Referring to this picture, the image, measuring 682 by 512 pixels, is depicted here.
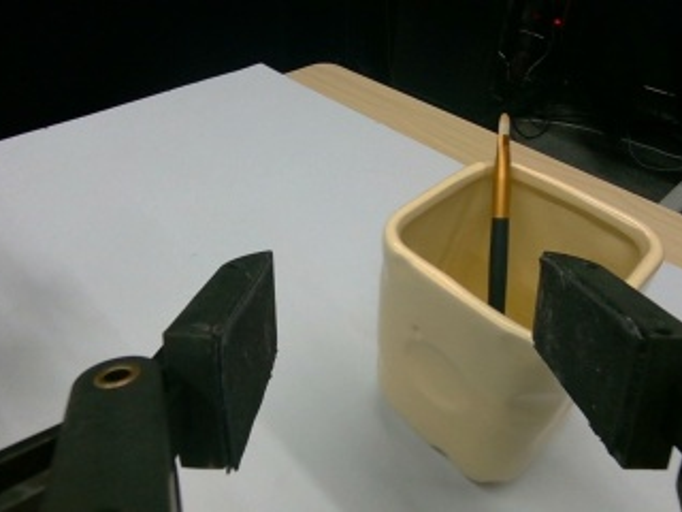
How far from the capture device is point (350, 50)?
4.685 ft

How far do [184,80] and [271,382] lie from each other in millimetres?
1278

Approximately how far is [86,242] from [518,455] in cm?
30.8

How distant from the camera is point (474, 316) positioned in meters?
0.141

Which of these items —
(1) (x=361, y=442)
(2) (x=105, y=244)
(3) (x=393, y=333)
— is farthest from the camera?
(2) (x=105, y=244)

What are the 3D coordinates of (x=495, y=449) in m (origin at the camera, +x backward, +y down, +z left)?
(-0.171, 0.073, -0.058)

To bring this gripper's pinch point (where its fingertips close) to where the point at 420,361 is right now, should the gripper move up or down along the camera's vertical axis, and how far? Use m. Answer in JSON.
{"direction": "down", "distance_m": 0.035}

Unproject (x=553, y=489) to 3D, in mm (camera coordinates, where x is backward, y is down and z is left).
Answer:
(-201, 105, -95)

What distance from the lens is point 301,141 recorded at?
431 mm

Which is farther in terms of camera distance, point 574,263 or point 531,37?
point 531,37

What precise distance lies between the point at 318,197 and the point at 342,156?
0.206 ft

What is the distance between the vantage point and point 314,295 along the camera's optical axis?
11.51 inches

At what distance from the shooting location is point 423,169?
39.3 centimetres

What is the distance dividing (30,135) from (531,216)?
0.452 metres

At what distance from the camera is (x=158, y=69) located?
4.104ft

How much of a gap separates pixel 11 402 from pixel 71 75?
1082mm

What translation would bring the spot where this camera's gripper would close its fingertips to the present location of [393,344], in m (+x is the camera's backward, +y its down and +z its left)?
(-0.079, 0.030, -0.006)

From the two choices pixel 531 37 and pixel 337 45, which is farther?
pixel 531 37

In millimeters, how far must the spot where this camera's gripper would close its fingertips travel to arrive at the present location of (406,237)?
68

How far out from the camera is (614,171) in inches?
60.04

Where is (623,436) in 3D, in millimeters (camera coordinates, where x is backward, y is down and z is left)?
(-68, 27, -43)

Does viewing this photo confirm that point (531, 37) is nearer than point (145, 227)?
No

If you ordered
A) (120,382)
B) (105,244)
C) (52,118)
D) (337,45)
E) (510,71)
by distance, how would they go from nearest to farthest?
(120,382) → (105,244) → (52,118) → (337,45) → (510,71)

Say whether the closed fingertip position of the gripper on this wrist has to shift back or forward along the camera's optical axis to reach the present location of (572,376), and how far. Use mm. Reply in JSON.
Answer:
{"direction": "back", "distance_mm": 30}

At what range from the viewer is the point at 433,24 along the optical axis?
4.736 feet

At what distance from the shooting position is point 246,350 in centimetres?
7.8

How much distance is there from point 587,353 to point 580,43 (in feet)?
6.540
